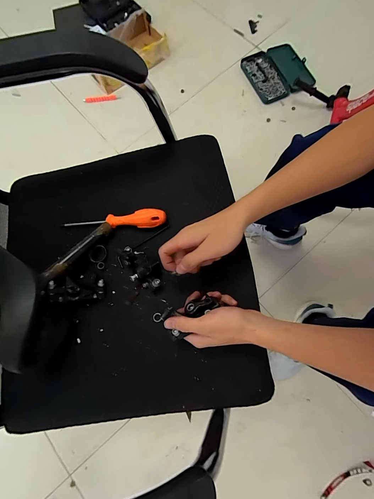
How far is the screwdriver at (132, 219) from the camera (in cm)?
43.4
